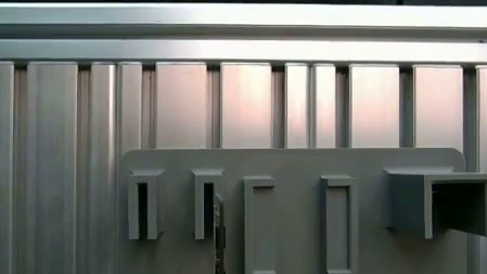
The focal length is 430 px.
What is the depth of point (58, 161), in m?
0.262
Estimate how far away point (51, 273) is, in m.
0.261
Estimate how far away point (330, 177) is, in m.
0.249
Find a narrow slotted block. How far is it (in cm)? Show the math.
Location: (259, 187)
Edges: (244, 228), (274, 228)
Span in pixels = 274 - 244 = 30 px
Actual span: about 1.8 cm
Depth = focal length * actual span / span in pixels = 430 * 1.8 / 30 = 25.8 cm
